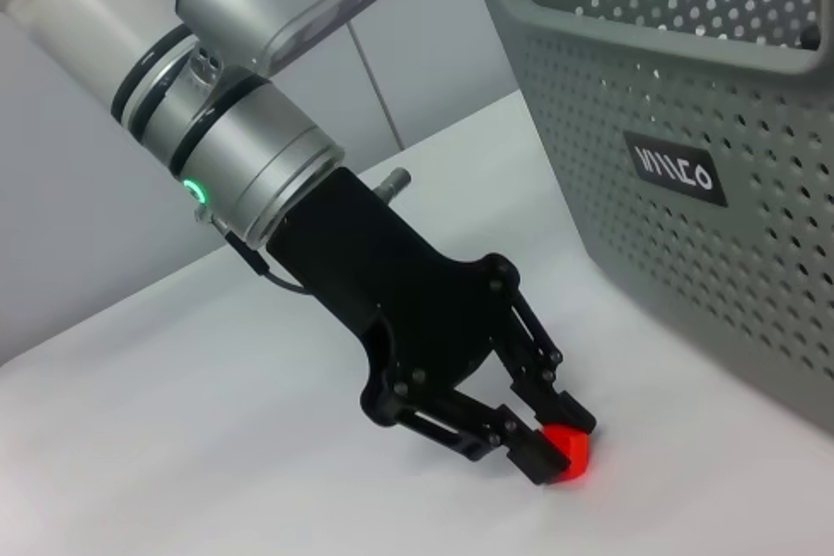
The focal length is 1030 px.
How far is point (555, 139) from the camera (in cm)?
48.2
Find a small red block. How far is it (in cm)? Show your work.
Location: (568, 452)
Edges: (562, 426), (578, 476)
Span in the image = √((578 − 562)² + (476 − 426)²) = 52 px
Actual span ≈ 2.0 cm
Depth = focal length × actual span / span in the image = 1030 × 2.0 / 52 = 39.6 cm
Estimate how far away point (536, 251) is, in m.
0.589
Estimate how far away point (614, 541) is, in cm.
37.7
